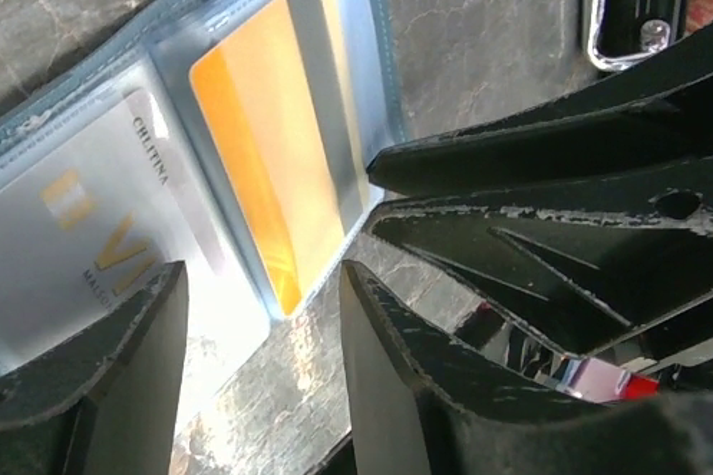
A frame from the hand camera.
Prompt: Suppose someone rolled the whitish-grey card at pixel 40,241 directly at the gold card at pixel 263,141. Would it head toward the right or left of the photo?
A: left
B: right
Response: B

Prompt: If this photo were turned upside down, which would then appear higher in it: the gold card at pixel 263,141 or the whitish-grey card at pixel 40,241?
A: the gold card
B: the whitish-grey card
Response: B

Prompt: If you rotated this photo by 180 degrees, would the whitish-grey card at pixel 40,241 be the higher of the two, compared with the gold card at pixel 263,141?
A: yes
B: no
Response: A

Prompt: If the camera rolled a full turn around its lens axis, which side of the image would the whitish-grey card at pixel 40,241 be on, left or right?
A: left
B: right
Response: A

